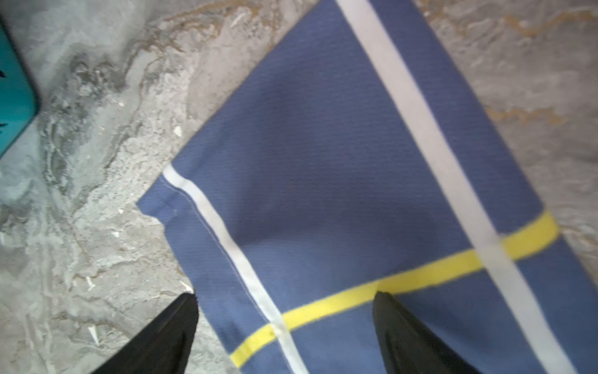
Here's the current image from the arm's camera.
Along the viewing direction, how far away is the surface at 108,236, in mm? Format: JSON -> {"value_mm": 164}
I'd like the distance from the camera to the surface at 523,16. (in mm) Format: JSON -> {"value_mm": 79}
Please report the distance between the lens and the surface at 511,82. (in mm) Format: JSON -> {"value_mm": 83}
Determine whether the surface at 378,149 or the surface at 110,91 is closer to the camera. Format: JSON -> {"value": "surface at 378,149"}
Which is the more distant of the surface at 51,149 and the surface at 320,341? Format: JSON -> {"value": "surface at 51,149"}
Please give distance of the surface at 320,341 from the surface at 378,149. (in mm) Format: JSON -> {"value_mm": 105}
